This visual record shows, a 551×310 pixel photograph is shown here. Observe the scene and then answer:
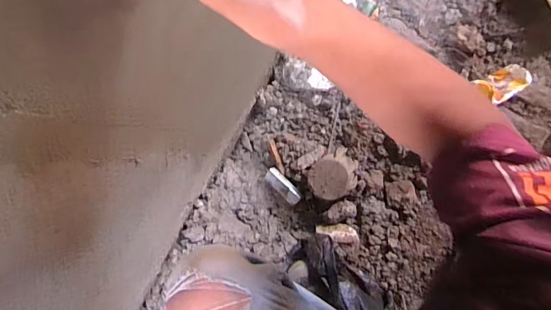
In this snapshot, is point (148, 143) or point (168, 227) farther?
point (168, 227)

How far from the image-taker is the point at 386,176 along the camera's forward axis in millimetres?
776

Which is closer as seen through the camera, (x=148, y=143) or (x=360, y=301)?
(x=148, y=143)

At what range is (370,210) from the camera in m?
0.769

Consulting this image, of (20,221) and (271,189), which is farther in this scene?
(271,189)

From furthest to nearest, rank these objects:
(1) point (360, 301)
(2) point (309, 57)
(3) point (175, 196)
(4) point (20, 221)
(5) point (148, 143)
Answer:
(1) point (360, 301), (3) point (175, 196), (5) point (148, 143), (4) point (20, 221), (2) point (309, 57)

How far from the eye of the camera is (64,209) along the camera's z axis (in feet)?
1.233

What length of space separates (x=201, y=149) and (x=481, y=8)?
0.576 meters

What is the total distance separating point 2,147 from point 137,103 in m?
0.140

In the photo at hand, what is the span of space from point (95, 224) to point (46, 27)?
0.258 metres

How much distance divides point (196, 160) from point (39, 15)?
0.405 metres

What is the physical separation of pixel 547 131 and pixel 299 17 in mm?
651

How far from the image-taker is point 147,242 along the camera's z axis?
62.8cm

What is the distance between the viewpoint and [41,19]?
9.47 inches

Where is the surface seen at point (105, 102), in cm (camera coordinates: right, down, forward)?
(-14.8, -4.6, 34.4)

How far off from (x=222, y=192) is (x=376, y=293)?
366 mm

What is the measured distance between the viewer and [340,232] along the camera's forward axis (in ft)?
2.529

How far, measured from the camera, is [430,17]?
29.92 inches

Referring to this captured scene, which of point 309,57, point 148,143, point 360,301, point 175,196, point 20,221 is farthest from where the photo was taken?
point 360,301

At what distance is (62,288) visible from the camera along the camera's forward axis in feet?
1.506

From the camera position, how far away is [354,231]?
0.768 m

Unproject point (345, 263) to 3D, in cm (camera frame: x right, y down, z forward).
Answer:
(13.5, 20.9, 76.6)

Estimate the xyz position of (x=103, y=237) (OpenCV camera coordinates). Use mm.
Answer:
(-209, 101, 480)
